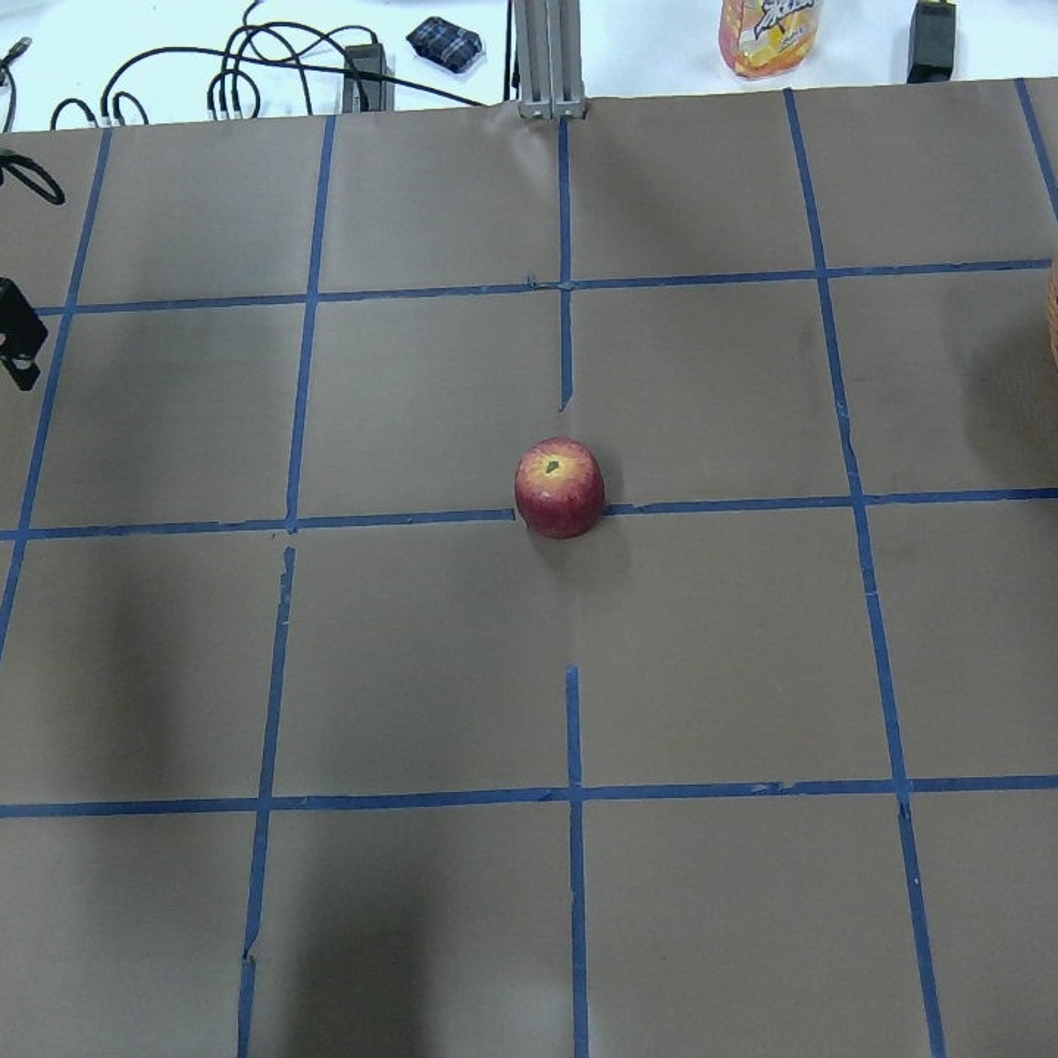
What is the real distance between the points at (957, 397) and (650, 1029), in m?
0.581
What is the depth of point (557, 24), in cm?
96.2
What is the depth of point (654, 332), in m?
0.952
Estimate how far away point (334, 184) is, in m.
1.049
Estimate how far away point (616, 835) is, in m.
0.770
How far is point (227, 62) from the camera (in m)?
1.185
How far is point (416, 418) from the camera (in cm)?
93.3
